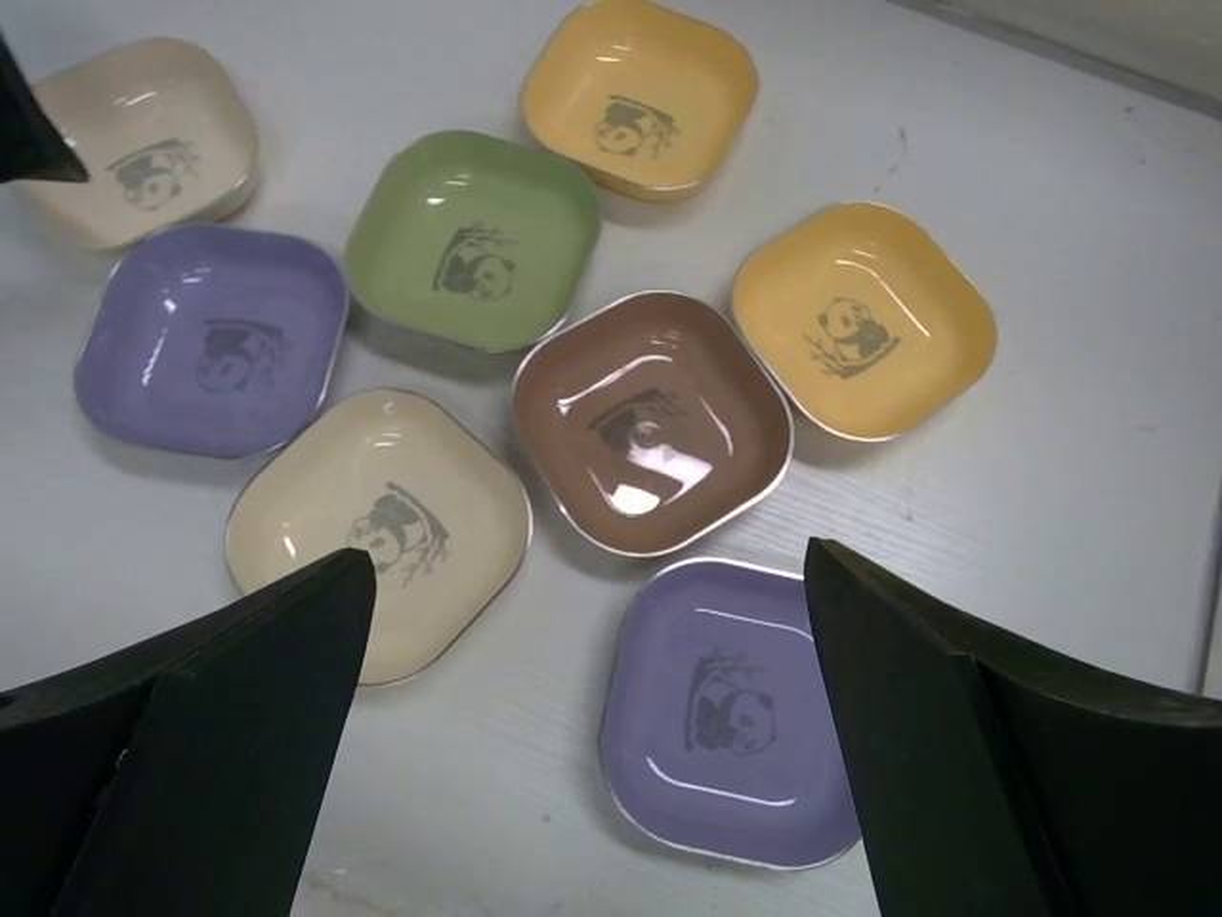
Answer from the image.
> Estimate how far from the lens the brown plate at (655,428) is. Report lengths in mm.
About 455mm.
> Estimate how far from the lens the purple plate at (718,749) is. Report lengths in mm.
About 402mm.
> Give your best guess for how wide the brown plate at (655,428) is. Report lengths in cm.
Close to 14cm.
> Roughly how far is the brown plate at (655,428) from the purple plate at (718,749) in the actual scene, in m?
Approximately 0.18m.
